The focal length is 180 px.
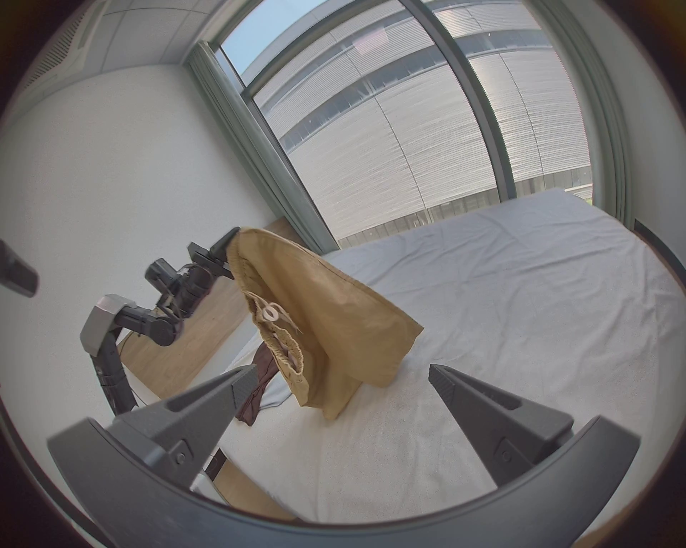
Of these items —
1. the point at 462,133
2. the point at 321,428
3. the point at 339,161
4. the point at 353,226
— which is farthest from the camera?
the point at 353,226

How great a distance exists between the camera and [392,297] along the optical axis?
0.712 m

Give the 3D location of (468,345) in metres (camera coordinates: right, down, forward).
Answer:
(0.320, 0.181, 0.395)

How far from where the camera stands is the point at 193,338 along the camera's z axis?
2.547 feet

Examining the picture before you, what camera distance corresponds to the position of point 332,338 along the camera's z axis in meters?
0.360

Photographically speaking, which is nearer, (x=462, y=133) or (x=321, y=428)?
(x=321, y=428)

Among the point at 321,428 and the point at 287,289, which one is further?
the point at 321,428

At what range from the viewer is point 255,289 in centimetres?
33.1

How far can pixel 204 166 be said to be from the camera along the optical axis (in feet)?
3.453

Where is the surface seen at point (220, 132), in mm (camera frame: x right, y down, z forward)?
(-1062, -1239, 1180)

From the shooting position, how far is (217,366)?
826 millimetres

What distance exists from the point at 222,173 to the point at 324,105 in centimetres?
92.5

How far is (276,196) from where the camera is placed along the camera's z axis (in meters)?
1.408

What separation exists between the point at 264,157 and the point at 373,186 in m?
0.869

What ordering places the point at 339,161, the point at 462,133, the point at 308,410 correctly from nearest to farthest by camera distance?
1. the point at 308,410
2. the point at 462,133
3. the point at 339,161

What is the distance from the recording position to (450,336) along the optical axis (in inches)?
17.57

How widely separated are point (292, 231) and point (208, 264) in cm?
133.8

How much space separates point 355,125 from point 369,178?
0.401 meters

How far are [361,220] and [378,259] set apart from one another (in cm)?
52.8

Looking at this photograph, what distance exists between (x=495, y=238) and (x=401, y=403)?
765 millimetres

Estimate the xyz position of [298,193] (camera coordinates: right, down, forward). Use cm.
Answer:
(-34.4, -63.6, 136.4)

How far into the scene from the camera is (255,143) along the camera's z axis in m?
1.165

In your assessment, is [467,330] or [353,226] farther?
[353,226]
